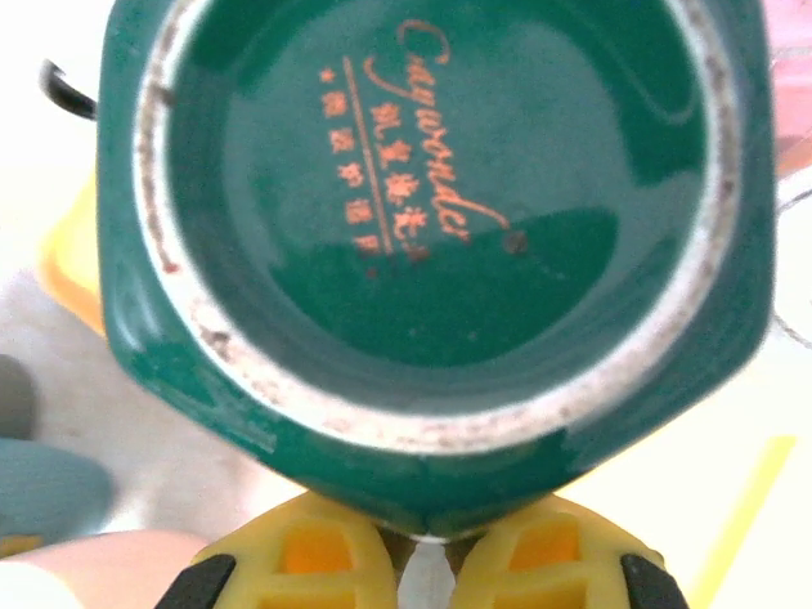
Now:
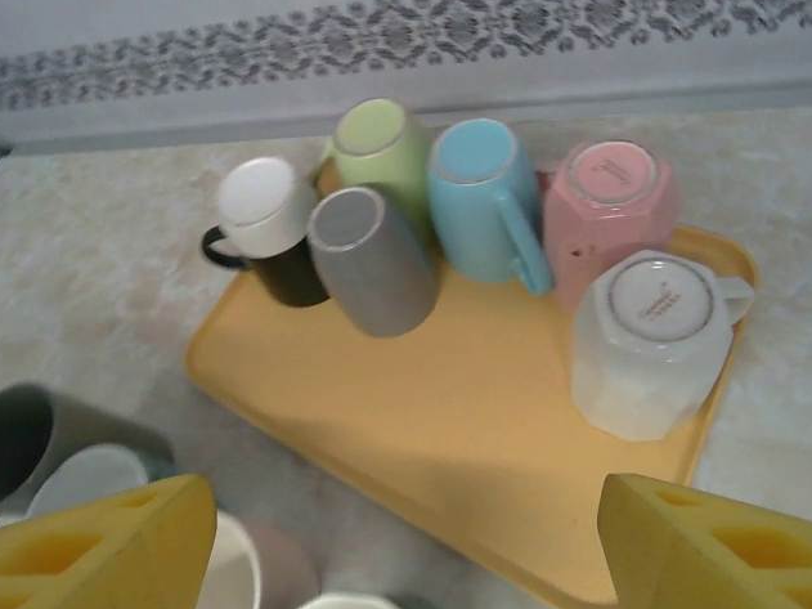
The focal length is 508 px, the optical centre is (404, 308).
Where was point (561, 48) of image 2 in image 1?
out of view
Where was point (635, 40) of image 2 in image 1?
out of view
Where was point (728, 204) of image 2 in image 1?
out of view
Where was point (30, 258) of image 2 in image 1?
out of view
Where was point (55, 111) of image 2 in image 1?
out of view
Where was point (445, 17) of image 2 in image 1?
out of view
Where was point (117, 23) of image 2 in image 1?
out of view
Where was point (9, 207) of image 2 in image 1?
out of view
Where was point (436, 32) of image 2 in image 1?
out of view
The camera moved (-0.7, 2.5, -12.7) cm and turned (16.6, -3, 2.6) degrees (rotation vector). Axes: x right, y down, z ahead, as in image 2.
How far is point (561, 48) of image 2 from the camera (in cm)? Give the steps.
Match in image 1: out of view, so can't triangulate
Depth: about 44.2 cm
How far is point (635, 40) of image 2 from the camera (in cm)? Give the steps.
Match in image 1: out of view, so can't triangulate
Depth: about 42.4 cm
